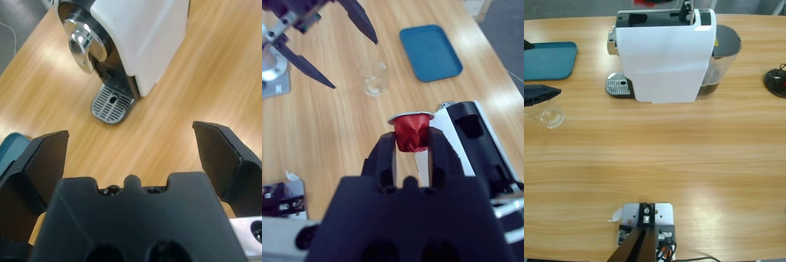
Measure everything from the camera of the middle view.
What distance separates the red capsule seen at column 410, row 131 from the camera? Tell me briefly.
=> Looks like 0.121 m.
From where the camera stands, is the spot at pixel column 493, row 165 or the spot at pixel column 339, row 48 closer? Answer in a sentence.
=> The nearer one is the spot at pixel column 493, row 165.
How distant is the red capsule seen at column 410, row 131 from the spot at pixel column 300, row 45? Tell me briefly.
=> roughly 0.617 m
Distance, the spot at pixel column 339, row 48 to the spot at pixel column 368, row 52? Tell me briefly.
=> approx 0.095 m
